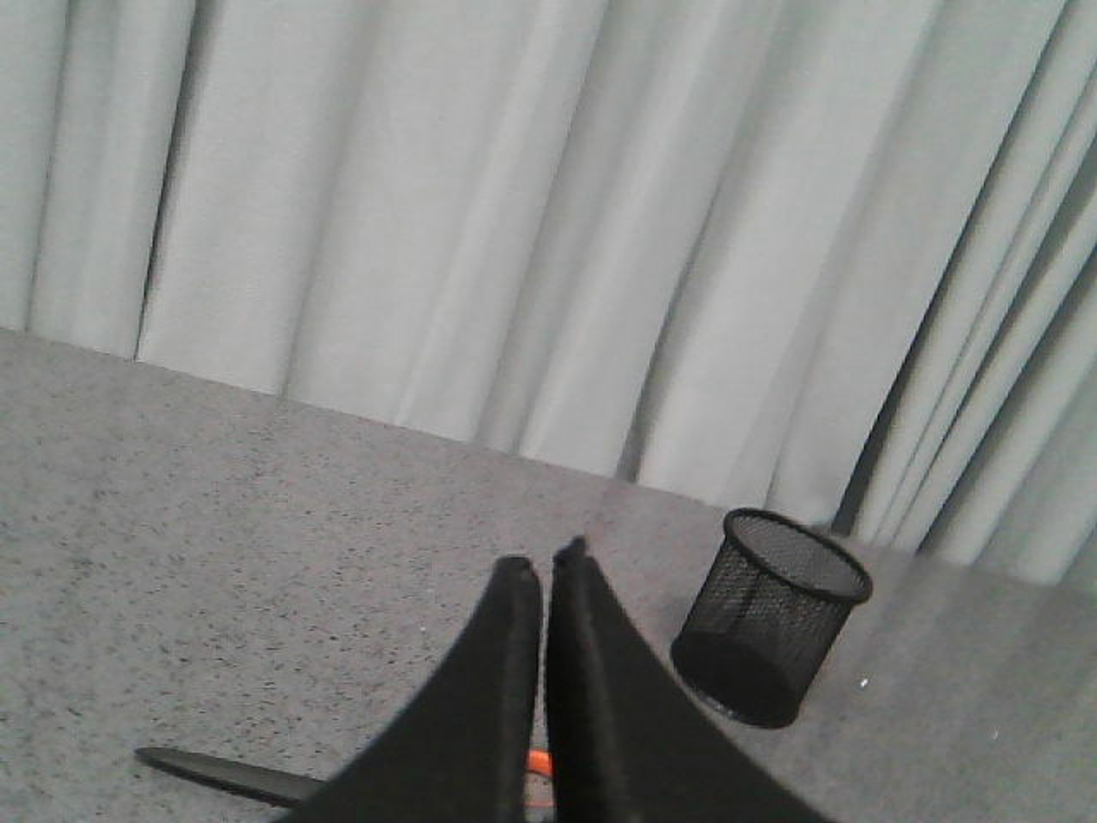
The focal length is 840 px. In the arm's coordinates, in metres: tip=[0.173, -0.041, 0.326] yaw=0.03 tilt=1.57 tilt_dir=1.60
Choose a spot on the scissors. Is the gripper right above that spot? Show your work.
Scissors: at (225, 777)
Going straight down, the gripper lands: below the image
Gap right in the image ≈ -0.049 m
Gap up in the image ≈ 0.159 m
Image right, in the arm's axes = (cos(yaw), sin(yaw)) = (cos(0.03), sin(0.03)) = (1.000, 0.030)
Image up, in the arm's axes = (-sin(yaw), cos(yaw)) = (-0.030, 1.000)
Move = gap right × image right + gap up × image up = -0.049 × (1.000, 0.030) + 0.159 × (-0.030, 1.000) = (-0.054, 0.158) m
Goal = tip + move = (0.173, -0.041) + (-0.054, 0.158) = (0.119, 0.117) m
Length of the move = √((-0.054)² + 0.158²) = 0.167 m
Lined up (within 0.02 m)? 0.167 ≥ 0.02, so no
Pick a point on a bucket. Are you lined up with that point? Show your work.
Bucket: at (772, 614)
Going straight down, the gripper lands: below the image
Gap right in the image ≈ 0.193 m
Gap up in the image ≈ 0.295 m
Image right, in the arm's axes = (cos(yaw), sin(yaw)) = (cos(0.03), sin(0.03)) = (1.000, 0.030)
Image up, in the arm's axes = (-sin(yaw), cos(yaw)) = (-0.030, 1.000)
Move = gap right × image right + gap up × image up = 0.193 × (1.000, 0.030) + 0.295 × (-0.030, 1.000) = (0.184, 0.301) m
Goal = tip + move = (0.173, -0.041) + (0.184, 0.301) = (0.357, 0.260) m
Length of the move = √(0.184² + 0.301²) = 0.353 m
Lined up (within 0.02 m)? 0.353 ≥ 0.02, so no
